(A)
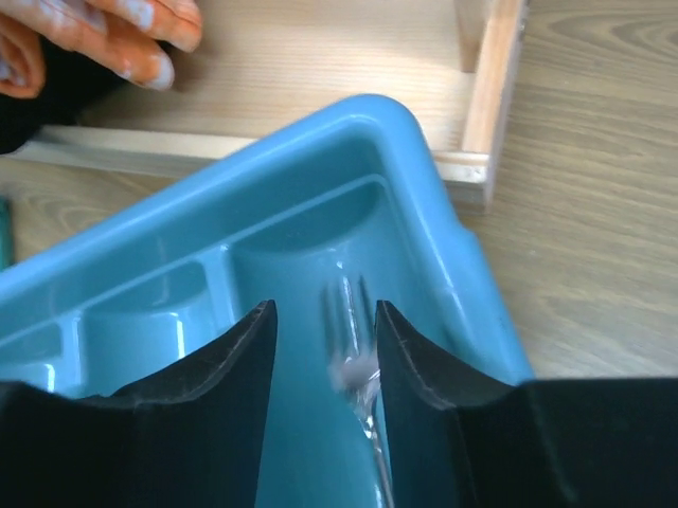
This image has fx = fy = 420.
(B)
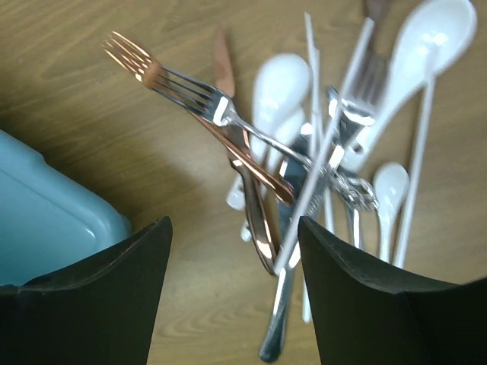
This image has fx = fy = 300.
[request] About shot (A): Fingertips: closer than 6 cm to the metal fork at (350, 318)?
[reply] No.
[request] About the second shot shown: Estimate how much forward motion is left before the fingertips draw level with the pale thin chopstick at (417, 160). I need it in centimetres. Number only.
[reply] 8.7
